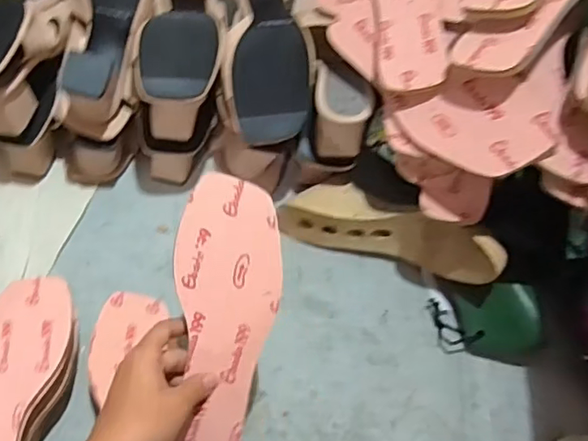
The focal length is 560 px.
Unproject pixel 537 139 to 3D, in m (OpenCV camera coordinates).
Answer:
(0.191, -0.065, 0.506)

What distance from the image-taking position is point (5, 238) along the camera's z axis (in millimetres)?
600

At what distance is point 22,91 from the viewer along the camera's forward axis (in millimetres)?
558

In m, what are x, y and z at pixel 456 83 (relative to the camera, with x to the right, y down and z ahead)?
(0.140, -0.122, 0.547)

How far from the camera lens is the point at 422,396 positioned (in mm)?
605

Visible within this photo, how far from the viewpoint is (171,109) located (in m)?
0.597

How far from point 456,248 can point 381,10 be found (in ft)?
0.812

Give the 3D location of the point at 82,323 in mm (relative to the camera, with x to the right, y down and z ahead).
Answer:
(-228, 112, 565)

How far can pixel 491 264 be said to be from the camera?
0.576 metres

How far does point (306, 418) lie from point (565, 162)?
1.071 feet

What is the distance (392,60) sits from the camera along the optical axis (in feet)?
1.824

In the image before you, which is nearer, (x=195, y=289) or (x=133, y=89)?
(x=195, y=289)

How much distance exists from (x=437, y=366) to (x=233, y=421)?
27.2 centimetres

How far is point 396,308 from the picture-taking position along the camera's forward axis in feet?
2.118

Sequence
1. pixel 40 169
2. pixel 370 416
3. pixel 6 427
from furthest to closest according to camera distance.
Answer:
pixel 40 169 > pixel 370 416 > pixel 6 427

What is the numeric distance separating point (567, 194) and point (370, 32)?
23.7 cm

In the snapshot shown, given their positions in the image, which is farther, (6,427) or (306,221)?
(306,221)

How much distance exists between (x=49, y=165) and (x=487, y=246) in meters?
0.496

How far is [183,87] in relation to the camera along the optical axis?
560 mm

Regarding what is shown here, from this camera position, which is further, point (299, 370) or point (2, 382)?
point (299, 370)

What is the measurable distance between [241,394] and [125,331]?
0.485 feet

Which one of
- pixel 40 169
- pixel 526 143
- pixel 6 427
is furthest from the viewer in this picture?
pixel 40 169

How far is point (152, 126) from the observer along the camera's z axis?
1.951 feet
